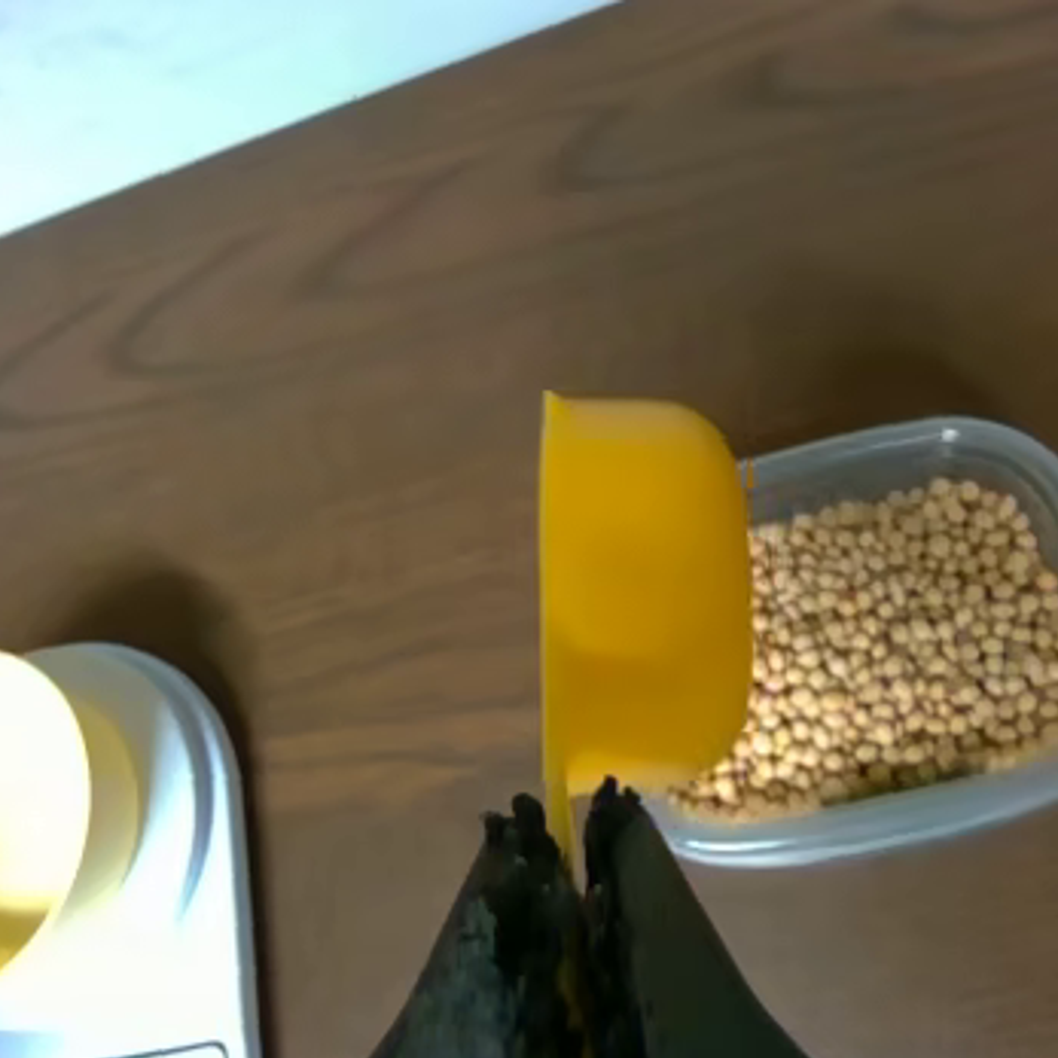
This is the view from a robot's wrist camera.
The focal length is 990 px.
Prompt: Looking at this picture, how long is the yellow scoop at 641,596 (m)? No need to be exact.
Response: 0.05m.

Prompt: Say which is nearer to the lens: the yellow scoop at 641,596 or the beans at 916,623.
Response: The yellow scoop.

